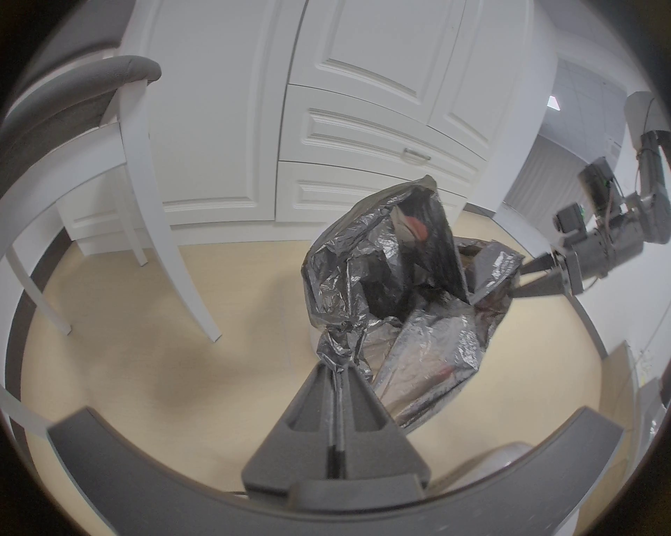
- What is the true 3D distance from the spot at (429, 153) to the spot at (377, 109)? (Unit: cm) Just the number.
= 23
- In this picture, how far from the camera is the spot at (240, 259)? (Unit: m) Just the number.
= 0.49
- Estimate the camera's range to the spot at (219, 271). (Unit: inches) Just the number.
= 18
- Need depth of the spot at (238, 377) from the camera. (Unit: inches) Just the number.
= 11
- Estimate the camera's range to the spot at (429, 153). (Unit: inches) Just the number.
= 19
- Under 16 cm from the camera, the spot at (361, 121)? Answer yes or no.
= No
